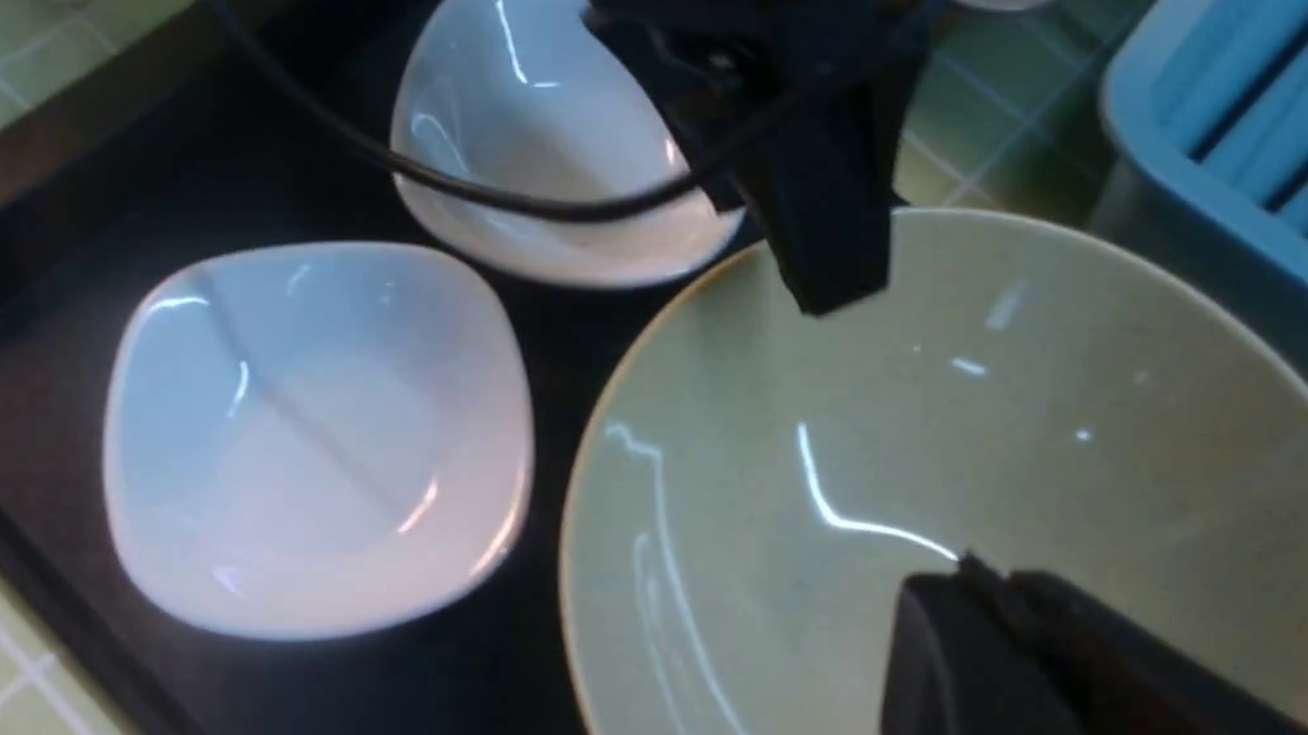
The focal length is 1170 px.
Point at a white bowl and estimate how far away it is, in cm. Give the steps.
Position in the image: (316, 455)
Endpoints: (104, 453), (530, 428)
Span in pixels = sqrt((530 - 104)**2 + (453 - 428)**2) = 427 px
Actual span ~ 13.0 cm
Depth = focal length * actual span / span in pixels = 1170 * 13.0 / 427 = 35.6 cm
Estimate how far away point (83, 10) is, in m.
0.454
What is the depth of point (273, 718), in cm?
35.2
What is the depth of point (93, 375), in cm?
39.2
